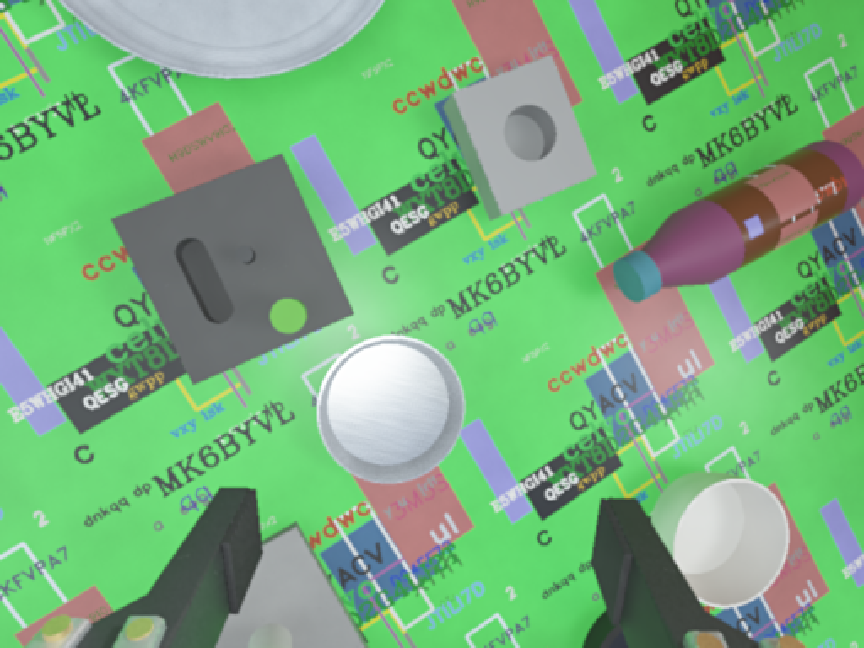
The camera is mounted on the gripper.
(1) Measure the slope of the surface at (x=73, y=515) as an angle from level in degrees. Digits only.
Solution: 0
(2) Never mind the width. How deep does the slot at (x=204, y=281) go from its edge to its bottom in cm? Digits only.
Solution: 1.5
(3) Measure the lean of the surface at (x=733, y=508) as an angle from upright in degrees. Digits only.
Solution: 88
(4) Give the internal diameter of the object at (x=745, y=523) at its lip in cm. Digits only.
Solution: 8.2
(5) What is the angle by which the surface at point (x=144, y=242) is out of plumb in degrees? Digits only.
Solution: 90
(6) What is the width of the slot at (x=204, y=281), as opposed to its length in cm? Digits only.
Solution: 1.6
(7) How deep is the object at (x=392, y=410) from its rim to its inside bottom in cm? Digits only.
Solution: 1.6
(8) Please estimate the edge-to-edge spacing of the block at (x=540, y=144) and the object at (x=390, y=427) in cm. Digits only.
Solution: 8.8
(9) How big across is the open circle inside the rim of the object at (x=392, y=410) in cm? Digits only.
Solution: 8.5
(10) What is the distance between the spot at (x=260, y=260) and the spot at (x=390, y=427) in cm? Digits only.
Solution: 12.7
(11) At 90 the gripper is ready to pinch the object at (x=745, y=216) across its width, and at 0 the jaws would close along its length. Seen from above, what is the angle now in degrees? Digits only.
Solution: 27
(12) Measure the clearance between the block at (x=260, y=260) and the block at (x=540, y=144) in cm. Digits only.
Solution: 10.3
